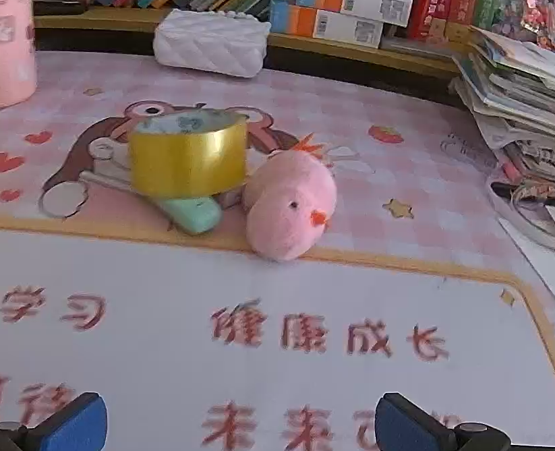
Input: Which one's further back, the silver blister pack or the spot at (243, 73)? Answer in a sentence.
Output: I'd need a view that shows the silver blister pack, and this one doesn't.
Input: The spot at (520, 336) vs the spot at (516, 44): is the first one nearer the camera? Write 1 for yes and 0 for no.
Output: 1
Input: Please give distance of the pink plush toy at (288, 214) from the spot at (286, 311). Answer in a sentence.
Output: The straight-line distance between the pink plush toy at (288, 214) and the spot at (286, 311) is 2.2 inches.
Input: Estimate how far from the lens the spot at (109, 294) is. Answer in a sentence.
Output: The depth of the spot at (109, 294) is 10.8 inches.
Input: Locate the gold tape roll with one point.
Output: (187, 158)
